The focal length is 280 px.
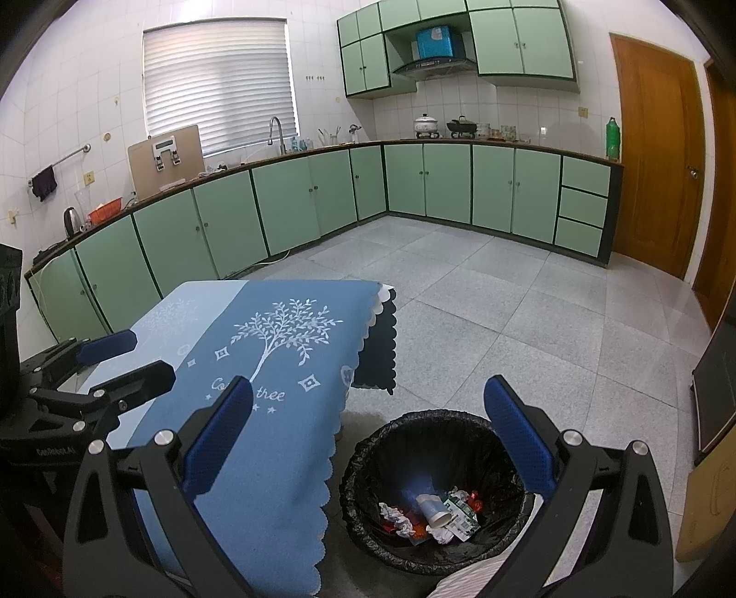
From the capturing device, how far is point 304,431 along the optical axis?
30.4cm

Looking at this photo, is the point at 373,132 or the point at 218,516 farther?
the point at 373,132

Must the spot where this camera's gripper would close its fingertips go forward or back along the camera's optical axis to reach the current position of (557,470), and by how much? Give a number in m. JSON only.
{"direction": "back", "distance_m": 0.074}

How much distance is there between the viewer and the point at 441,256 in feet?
6.063

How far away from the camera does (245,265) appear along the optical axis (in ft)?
6.196

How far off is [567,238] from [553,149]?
0.654 metres

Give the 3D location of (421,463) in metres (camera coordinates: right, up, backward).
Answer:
(0.116, -0.367, -0.555)

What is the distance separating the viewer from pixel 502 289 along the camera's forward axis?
1.440 m

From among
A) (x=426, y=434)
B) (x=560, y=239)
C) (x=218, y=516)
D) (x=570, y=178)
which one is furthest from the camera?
(x=560, y=239)

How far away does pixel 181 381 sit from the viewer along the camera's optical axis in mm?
379

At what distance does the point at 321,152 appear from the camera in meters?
1.997

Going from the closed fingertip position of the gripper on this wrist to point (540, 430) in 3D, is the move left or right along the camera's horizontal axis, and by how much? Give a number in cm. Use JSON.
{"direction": "right", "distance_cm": 5.3}

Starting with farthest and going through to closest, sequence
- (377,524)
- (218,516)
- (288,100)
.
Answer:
1. (288,100)
2. (377,524)
3. (218,516)

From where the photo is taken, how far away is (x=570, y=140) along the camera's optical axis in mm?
1602

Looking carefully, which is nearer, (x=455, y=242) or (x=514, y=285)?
(x=514, y=285)

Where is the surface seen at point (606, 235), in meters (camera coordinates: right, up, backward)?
(1.642, 0.461, -1.394)

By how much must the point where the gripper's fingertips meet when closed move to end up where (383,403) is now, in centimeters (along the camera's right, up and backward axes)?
(4.5, -31.4, -80.1)

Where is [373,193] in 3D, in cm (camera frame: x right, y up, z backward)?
(3.6, 103.4, -256.6)

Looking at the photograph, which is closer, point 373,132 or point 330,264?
point 330,264

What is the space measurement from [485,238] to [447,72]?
1644 millimetres

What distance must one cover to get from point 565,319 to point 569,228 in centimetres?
89.4

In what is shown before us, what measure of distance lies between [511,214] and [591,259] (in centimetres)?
72.0

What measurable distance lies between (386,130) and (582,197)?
227.7 cm

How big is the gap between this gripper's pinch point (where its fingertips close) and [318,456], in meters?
0.222

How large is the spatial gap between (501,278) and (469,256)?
13.28 inches

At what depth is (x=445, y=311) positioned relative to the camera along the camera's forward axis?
1.332 metres

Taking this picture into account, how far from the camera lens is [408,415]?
0.541 m
